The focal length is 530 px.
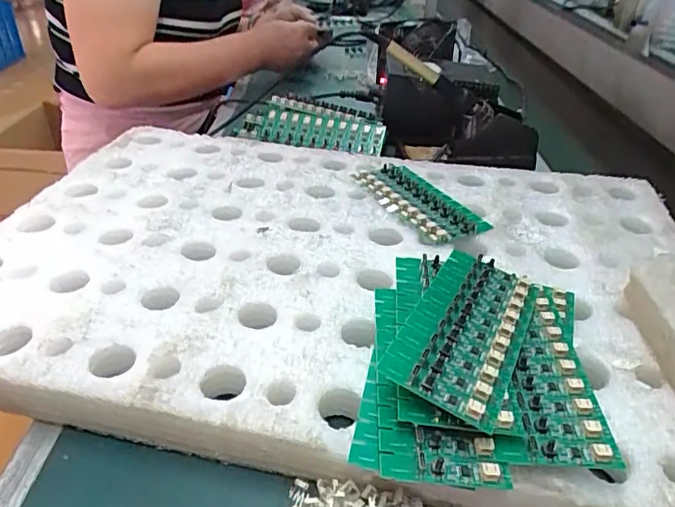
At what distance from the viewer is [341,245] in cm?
42.9

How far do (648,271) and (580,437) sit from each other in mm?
141

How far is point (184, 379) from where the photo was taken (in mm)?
307

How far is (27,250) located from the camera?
40.6 cm

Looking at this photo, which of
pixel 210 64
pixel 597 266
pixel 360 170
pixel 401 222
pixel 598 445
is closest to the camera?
pixel 598 445

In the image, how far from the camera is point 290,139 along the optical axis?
0.62 meters

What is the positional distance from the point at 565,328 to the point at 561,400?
6.3 centimetres

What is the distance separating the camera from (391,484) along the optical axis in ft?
0.92

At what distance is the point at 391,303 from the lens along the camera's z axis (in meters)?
0.34

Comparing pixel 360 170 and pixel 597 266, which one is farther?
pixel 360 170

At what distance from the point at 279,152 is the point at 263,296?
9.81 inches

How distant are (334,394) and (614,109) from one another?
2.601 feet

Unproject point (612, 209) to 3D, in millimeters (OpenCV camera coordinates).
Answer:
(255, -41, 492)

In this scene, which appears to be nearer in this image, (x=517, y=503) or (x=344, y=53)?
(x=517, y=503)

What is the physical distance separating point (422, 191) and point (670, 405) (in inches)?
10.59

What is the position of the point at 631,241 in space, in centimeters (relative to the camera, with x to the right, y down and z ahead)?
(24.8, -1.0, 44.7)

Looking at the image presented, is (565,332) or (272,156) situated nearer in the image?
(565,332)

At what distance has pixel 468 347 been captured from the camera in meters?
0.29

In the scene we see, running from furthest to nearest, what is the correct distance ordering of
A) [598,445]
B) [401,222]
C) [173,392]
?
1. [401,222]
2. [173,392]
3. [598,445]

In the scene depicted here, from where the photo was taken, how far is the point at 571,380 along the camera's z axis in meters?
0.30

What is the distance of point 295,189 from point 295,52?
0.44 metres

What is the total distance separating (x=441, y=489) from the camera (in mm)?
272

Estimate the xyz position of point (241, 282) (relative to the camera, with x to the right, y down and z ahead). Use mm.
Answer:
(-69, 21, 384)
